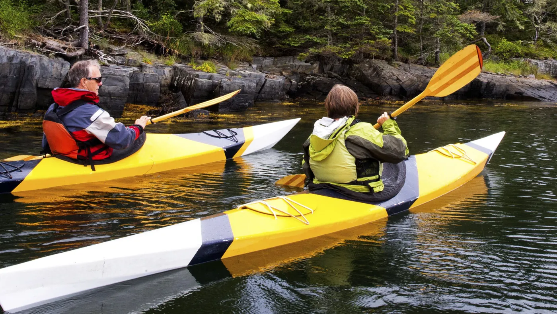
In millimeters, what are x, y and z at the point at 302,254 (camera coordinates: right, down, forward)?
(162, 654, 3131)

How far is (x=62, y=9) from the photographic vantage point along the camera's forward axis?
487 inches

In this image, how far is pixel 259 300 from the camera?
2494mm

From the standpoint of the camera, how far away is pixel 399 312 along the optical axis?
238 centimetres

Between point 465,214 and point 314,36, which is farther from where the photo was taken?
point 314,36

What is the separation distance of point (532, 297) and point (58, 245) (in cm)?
292

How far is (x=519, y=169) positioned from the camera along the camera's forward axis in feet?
18.9

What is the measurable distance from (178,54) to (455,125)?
7785 millimetres

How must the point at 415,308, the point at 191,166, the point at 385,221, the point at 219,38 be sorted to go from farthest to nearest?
the point at 219,38
the point at 191,166
the point at 385,221
the point at 415,308

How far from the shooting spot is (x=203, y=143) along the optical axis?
626 cm

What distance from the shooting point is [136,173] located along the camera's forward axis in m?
5.28

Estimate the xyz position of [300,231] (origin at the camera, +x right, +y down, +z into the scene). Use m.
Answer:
(0.16, 0.52, 3.29)

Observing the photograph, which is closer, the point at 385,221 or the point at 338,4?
the point at 385,221

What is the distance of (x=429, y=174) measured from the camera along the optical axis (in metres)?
4.67

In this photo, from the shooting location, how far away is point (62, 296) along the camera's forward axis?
241 cm

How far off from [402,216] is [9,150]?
5232 mm

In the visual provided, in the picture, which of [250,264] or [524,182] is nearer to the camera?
[250,264]

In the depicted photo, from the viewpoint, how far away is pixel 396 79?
16562 millimetres

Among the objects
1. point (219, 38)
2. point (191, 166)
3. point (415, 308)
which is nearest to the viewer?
point (415, 308)

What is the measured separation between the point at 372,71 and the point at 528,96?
5.94 metres

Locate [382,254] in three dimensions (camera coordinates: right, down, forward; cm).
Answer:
(70, 66, 314)

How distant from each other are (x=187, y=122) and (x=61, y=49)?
3119 mm

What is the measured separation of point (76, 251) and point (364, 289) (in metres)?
1.59
